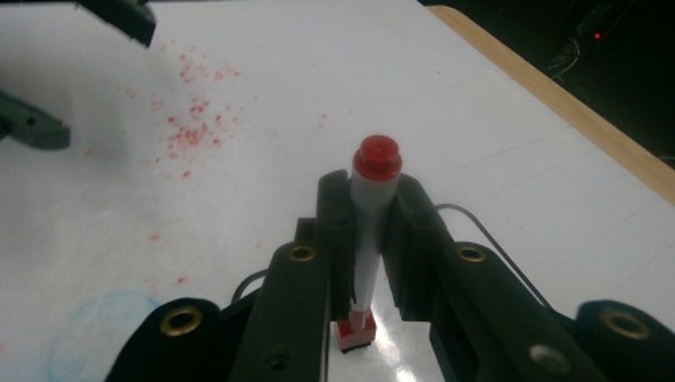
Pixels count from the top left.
**Judging by the image, how wide do you think the red cap at pixel (x=378, y=159) is? Report lengths in centimetres.**
1.1cm

**Give me the depth of the white marker at pixel (x=366, y=239). Report lengths in centimetres.**
9.8cm

